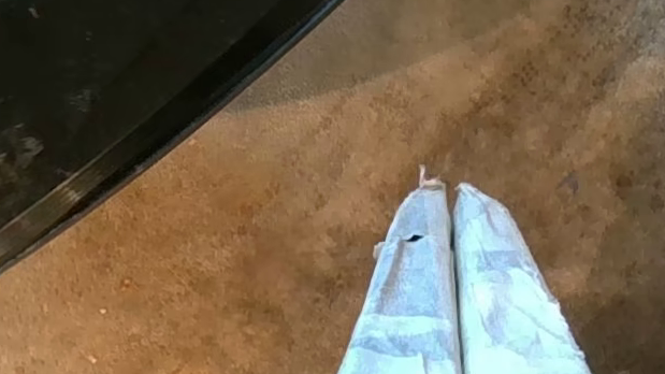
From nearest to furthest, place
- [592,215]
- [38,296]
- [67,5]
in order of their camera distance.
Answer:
[67,5]
[592,215]
[38,296]

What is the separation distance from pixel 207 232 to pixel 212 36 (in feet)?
1.529

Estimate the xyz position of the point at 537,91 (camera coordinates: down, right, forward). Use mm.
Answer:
(-74, 162, 543)

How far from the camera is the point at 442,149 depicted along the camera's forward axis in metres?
0.554

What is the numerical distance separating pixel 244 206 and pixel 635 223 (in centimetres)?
31.6

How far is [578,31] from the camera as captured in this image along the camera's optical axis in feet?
1.761

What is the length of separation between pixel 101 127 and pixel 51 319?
525 millimetres

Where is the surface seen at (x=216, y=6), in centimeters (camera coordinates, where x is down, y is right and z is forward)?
(-3.0, -1.9, 12.2)

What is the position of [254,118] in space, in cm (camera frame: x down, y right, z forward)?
(-5.3, -6.1, 56.8)

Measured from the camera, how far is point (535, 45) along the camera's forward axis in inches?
21.29

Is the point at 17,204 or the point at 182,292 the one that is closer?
the point at 17,204

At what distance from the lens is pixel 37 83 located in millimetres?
125

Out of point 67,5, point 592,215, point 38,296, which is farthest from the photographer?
point 38,296

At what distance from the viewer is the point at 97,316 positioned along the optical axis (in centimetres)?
59.2

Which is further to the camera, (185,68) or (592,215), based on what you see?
(592,215)

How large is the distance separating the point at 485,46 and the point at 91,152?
461mm

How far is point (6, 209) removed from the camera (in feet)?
0.420

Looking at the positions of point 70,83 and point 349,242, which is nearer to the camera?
point 70,83

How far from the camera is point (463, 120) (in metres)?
0.551

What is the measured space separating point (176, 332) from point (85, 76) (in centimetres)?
49.0

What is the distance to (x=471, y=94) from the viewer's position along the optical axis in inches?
21.59

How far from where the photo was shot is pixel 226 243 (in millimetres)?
576

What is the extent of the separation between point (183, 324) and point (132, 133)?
484mm
